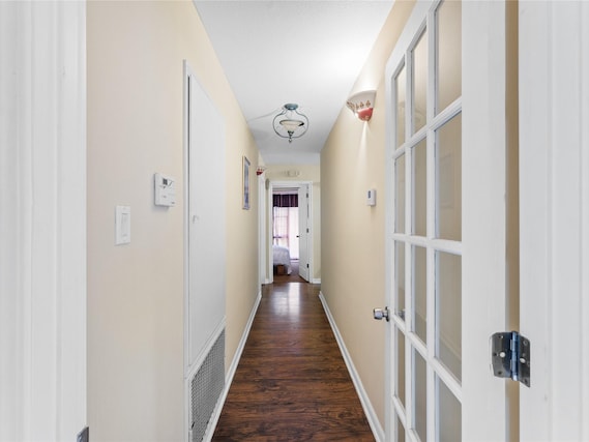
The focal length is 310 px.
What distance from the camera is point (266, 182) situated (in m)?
6.02

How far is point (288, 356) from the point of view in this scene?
280 cm

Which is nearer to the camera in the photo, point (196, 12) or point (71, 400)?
point (71, 400)

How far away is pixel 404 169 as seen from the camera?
1215 millimetres

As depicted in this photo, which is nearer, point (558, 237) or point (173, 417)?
point (558, 237)

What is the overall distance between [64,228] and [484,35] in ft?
2.79

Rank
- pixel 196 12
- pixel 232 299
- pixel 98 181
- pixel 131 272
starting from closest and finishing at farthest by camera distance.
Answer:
pixel 98 181
pixel 131 272
pixel 196 12
pixel 232 299

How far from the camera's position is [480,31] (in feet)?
2.08

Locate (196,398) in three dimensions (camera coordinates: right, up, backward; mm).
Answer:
(-497, -896, -1575)

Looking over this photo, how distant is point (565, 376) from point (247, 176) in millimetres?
3216

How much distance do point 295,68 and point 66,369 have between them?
86.7 inches

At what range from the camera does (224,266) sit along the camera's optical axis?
222cm

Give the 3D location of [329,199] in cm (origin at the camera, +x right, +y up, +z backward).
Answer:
(44, 27, -391)

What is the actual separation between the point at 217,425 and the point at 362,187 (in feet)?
5.87

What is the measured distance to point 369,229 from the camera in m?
2.03

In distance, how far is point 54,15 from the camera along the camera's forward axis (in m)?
0.49

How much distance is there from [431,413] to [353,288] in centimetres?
157

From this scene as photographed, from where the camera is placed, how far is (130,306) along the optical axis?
95cm

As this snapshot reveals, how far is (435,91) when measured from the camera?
929 millimetres

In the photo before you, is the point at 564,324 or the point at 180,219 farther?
the point at 180,219

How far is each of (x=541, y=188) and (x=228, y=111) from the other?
2293 mm

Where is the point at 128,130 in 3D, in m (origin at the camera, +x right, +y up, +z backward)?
(-0.50, 0.27, -0.93)

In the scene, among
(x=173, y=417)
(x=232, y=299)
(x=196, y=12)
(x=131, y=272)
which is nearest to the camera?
(x=131, y=272)
